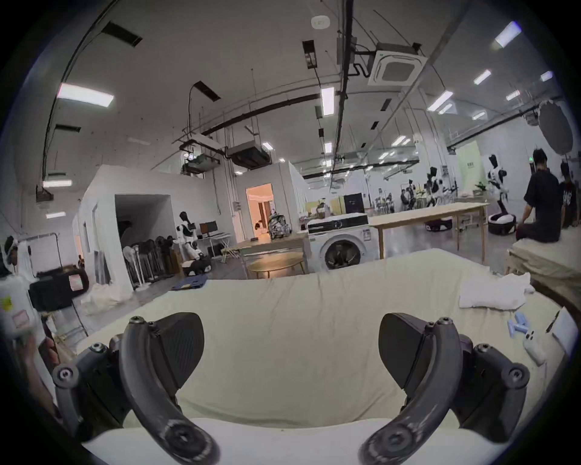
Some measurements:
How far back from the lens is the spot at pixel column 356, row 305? 60.6 centimeters or so.
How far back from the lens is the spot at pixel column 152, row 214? 467.2 centimeters or so.
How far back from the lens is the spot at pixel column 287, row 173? 653.6 centimeters or so.
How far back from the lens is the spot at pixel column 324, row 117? 684.2 centimeters or so.
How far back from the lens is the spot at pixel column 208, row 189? 630.5 centimeters or so.
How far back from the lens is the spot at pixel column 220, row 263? 477.9 centimeters or so.
